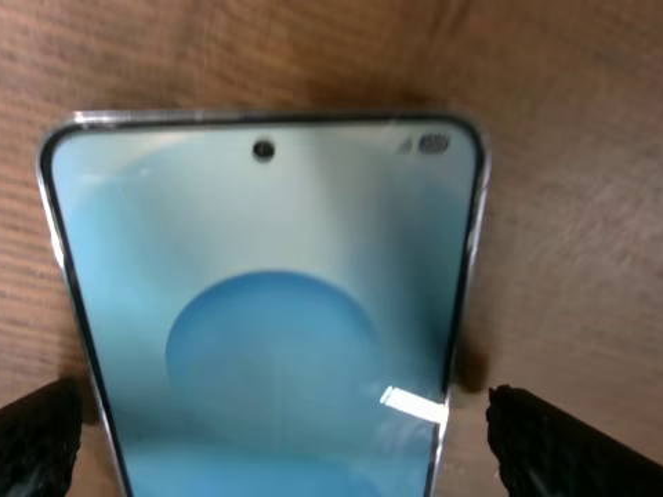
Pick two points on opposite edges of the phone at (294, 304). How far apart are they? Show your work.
Physical size ≈ 7.7 cm
Edge pixels: (73, 304), (462, 304)
Size in pixels = 462 - 73 = 389 px
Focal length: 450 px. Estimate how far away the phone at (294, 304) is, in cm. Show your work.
Depth = focal length * physical size / size in pixels = 450 * 7.7 / 389 = 8.9 cm
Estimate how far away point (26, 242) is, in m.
0.08
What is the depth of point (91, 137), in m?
0.07
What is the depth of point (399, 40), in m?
0.07
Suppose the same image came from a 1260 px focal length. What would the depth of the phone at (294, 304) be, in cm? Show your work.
Depth = focal length * physical size / size in pixels = 1260 * 7.7 / 389 = 24.9 cm
